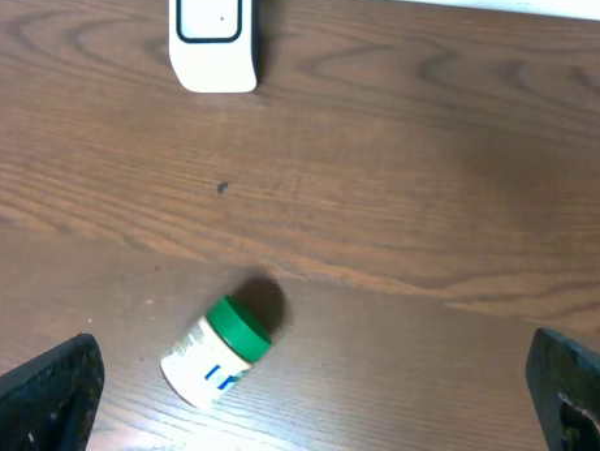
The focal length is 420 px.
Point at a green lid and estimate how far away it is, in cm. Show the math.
Position in the image: (234, 322)
Edge pixels: (215, 304), (263, 353)
Apparent size = √((263 - 215)² + (353 - 304)²) = 69 px
Actual size ≈ 6.2 cm
Depth = focal length × actual size / apparent size = 420 × 6.2 / 69 = 37.7 cm
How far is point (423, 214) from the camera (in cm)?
44.5
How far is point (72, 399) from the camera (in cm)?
7.9
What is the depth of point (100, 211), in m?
0.478
